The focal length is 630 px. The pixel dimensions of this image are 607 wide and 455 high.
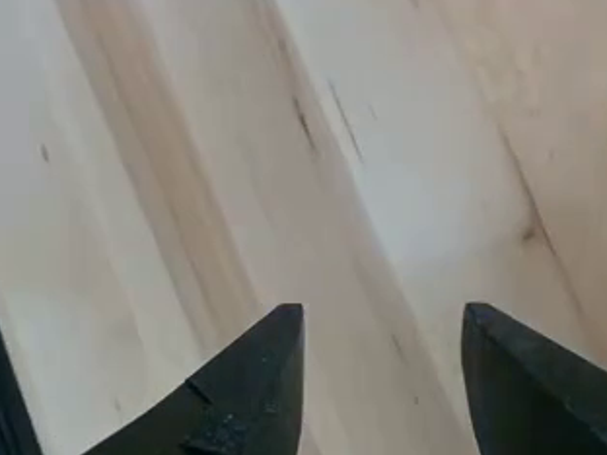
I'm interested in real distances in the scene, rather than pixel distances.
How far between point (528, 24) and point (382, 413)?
0.12 meters

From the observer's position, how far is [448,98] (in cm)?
18.5

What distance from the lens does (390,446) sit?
0.19m

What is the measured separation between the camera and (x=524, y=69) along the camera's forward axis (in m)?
0.18

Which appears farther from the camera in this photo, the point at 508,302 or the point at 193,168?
the point at 193,168

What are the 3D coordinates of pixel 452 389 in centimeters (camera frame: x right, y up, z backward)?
(4.4, -4.8, -18.3)

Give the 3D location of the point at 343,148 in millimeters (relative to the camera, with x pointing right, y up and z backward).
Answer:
(13, 24, -194)

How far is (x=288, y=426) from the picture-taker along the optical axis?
8.3cm

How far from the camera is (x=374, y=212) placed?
0.627 ft

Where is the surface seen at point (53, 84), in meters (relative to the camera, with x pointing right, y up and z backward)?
(-0.088, 0.050, -0.228)

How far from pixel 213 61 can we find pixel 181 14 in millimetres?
20

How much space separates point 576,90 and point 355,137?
65 mm

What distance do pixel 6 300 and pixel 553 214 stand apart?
18.8cm

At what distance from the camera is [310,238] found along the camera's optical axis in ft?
0.65

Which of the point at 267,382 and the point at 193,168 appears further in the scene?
the point at 193,168

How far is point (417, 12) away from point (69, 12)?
0.402ft

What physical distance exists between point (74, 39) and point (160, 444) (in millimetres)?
197

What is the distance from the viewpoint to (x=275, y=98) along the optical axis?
202mm

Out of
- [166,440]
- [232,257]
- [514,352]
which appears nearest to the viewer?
[166,440]

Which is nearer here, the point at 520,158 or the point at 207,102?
the point at 520,158

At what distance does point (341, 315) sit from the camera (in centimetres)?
19.3

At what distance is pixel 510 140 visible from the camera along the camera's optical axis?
17.9 centimetres

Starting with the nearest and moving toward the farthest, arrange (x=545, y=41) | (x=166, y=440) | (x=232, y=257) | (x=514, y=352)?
1. (x=166, y=440)
2. (x=514, y=352)
3. (x=545, y=41)
4. (x=232, y=257)
